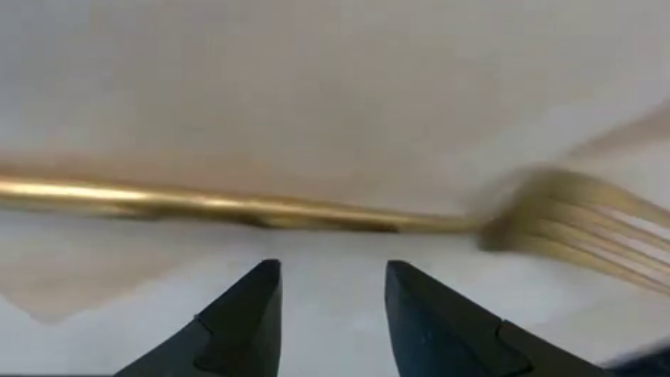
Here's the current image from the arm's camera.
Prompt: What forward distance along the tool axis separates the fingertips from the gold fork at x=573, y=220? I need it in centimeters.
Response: Around 3.2 cm

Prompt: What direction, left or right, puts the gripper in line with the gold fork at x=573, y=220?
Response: Right

